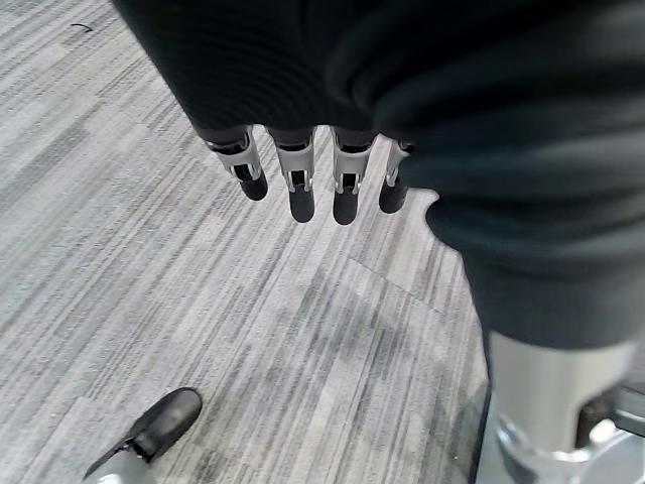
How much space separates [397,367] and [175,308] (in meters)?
0.440

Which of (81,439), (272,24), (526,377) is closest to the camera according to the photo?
(272,24)

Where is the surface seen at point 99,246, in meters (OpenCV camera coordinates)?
(-0.366, -0.022, 0.506)

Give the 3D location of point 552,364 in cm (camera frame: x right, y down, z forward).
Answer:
(6.6, 3.1, 9.3)

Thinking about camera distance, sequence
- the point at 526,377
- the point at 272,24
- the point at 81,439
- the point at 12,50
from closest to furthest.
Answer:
1. the point at 272,24
2. the point at 526,377
3. the point at 81,439
4. the point at 12,50

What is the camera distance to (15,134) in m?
0.504

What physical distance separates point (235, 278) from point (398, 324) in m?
0.357

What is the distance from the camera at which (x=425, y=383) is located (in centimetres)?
67.4

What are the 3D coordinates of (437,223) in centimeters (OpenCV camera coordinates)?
(2.2, -0.7, 6.3)

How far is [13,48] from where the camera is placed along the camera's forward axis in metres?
0.543

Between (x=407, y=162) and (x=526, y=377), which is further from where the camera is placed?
(x=526, y=377)

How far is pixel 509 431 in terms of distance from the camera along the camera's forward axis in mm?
127

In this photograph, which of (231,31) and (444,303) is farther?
(444,303)

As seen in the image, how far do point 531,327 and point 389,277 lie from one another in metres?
0.657

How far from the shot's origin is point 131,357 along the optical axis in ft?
1.572

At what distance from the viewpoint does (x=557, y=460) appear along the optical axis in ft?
0.417

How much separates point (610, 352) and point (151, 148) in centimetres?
67.8

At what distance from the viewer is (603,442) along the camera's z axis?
11.5cm

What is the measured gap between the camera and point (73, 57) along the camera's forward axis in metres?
0.576

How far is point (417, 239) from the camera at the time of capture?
78.0 cm

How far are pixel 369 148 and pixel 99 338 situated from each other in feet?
1.699

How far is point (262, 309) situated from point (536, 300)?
0.545 metres

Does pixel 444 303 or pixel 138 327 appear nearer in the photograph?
pixel 138 327
